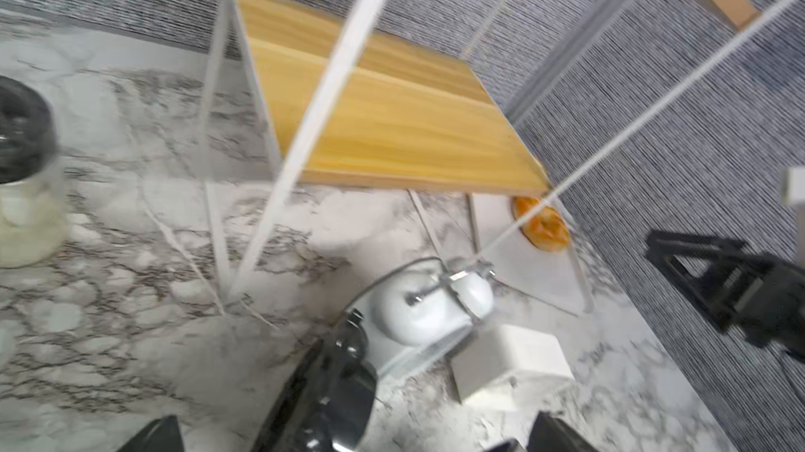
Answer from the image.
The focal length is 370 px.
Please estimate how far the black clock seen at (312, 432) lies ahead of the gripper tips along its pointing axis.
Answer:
58 millimeters
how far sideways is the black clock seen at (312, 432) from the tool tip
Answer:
Left: 19 millimeters
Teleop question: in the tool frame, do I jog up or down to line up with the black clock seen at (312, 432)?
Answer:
Down
